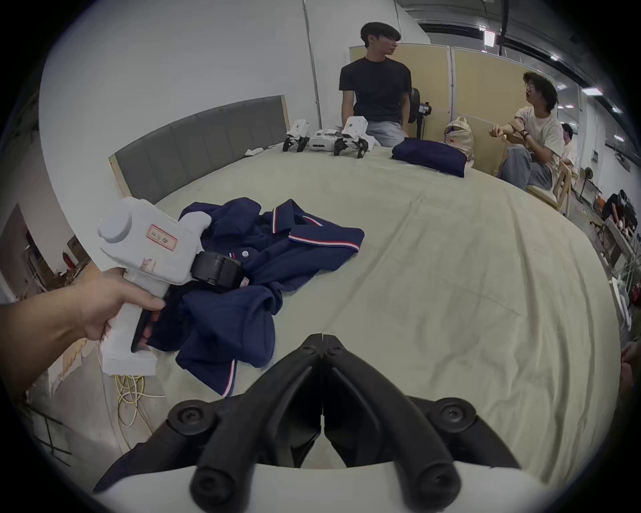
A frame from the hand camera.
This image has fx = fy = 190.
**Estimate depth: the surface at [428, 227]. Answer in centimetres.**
33.6 cm.

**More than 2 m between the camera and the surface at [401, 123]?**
Nope.

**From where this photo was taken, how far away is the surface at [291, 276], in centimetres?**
27.3 cm.

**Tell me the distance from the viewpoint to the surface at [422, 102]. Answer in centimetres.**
118.2 cm.

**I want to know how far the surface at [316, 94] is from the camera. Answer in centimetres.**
127.9 cm.

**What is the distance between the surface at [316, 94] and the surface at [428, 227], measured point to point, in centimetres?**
169.0 cm.

